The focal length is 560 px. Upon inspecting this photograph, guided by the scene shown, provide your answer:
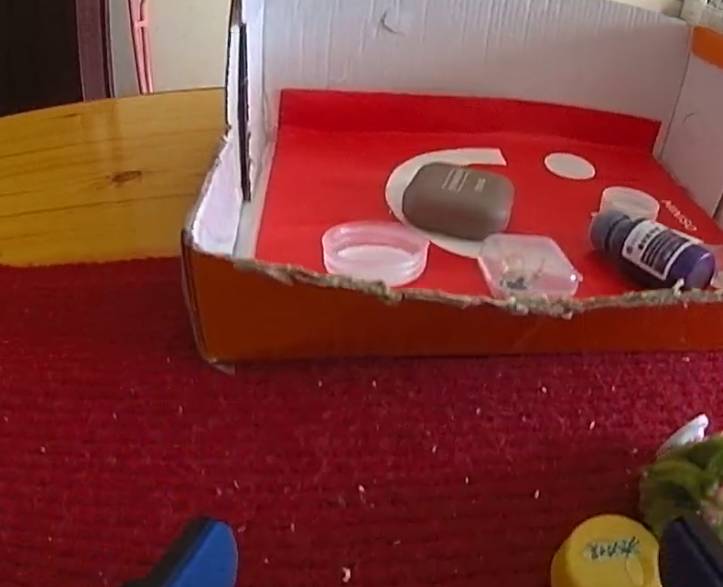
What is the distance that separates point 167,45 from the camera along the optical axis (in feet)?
3.866

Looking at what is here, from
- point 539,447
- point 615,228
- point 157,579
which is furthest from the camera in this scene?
point 615,228

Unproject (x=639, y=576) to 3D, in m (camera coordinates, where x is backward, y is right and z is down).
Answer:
(-0.113, 0.067, 0.069)

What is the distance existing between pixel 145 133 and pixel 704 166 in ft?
1.212

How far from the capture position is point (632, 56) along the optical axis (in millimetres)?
314

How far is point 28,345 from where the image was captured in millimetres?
189

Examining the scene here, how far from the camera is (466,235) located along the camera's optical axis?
24.2 centimetres

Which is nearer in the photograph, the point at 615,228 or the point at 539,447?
the point at 539,447

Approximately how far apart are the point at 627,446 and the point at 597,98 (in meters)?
0.259

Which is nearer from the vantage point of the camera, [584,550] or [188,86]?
[584,550]

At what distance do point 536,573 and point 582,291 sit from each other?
0.417ft

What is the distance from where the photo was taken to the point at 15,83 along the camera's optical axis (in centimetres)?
89.6

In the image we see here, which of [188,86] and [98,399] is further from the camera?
[188,86]

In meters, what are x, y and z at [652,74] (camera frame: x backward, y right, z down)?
(-0.319, 0.186, -0.154)

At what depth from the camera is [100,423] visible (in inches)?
6.40

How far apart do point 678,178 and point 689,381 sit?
7.84 inches

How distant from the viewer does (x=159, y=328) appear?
198mm

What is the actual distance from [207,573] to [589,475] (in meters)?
0.115

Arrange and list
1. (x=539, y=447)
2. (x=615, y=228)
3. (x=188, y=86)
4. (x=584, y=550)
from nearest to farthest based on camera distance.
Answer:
(x=584, y=550)
(x=539, y=447)
(x=615, y=228)
(x=188, y=86)

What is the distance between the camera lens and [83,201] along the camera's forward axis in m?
0.285

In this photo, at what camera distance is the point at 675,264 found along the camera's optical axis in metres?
0.200

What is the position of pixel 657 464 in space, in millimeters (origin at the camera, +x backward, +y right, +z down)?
(-133, 81, 46)

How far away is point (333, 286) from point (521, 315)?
51mm
